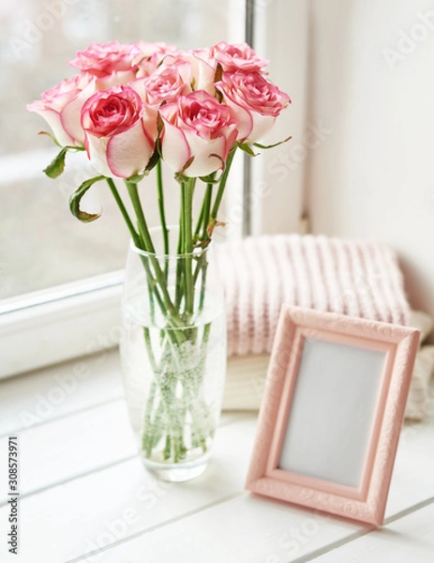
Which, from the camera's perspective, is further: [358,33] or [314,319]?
[358,33]

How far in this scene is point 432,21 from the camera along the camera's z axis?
3.32 feet

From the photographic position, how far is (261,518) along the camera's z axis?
0.86m

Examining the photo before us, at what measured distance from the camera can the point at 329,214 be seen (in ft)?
4.16

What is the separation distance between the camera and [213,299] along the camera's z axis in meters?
0.88

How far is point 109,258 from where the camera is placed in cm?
119

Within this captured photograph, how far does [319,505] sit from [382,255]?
0.40m

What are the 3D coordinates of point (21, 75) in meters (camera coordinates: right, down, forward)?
(-0.24, -0.26, 1.02)

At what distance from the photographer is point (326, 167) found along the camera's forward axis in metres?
1.24

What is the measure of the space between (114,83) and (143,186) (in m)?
0.39

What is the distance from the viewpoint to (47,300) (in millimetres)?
1120

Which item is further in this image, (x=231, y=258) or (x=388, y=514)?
(x=231, y=258)

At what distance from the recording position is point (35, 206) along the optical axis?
43.0 inches

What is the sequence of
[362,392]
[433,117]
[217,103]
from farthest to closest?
[433,117] > [362,392] > [217,103]

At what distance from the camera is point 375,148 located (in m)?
1.15

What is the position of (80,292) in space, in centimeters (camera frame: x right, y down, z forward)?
(-19, 2, 115)

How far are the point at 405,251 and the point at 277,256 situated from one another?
0.60 ft

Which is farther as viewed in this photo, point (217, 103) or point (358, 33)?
point (358, 33)

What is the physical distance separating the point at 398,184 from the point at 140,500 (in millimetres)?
551

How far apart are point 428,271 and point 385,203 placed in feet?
0.38

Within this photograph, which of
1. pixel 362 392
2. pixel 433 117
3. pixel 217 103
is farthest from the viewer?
pixel 433 117

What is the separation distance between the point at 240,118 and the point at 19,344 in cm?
52

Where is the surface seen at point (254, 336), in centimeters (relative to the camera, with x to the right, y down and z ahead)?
(5, 7, 104)
